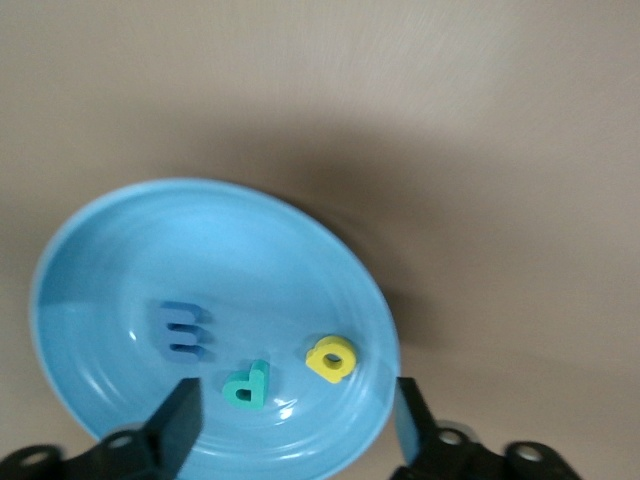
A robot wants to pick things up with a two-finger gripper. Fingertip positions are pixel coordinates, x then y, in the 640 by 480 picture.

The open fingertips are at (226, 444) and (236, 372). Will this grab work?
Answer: No

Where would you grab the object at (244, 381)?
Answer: [[211, 385], [282, 390]]

